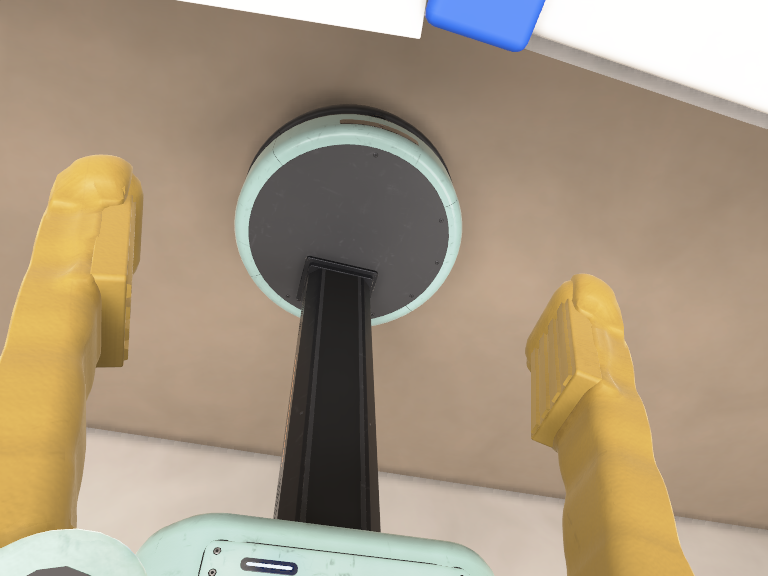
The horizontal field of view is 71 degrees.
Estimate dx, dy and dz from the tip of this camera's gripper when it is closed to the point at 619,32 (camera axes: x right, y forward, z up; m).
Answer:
(0.144, 0.176, 0.143)

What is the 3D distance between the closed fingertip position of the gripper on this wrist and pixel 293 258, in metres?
0.89

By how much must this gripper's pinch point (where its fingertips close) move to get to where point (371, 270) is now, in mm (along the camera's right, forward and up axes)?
(-17, 892, 28)

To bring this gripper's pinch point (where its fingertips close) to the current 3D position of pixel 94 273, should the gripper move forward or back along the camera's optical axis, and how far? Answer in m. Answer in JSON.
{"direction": "back", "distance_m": 0.047}

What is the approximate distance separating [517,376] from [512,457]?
0.35 metres

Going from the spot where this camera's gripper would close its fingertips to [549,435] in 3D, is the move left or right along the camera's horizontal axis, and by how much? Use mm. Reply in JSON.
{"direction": "right", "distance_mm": 43}

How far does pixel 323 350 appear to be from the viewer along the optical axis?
2.670ft

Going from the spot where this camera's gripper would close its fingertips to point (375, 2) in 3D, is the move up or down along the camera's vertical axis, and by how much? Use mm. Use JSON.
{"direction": "up", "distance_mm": 152}

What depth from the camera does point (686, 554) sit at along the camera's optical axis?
5.820 ft

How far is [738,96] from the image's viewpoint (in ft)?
1.10

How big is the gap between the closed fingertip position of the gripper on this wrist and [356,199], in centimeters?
82.6

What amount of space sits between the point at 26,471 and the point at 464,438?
1641mm

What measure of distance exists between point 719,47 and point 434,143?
2.640 feet

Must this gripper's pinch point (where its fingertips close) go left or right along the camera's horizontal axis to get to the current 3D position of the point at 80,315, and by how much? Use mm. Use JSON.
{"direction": "left", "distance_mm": 40}

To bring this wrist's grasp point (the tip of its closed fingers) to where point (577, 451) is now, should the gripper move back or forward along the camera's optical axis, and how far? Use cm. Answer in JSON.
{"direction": "back", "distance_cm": 3.2}

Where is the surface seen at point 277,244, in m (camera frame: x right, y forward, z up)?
(-0.197, 0.989, 0.080)

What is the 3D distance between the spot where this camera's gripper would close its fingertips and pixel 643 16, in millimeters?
277

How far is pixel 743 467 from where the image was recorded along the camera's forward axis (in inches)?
69.46

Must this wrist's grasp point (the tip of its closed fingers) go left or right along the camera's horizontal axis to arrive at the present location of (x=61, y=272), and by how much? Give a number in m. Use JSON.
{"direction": "left", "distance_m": 0.046}

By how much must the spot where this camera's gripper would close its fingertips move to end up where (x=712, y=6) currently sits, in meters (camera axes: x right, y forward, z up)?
(0.195, 0.171, 0.156)
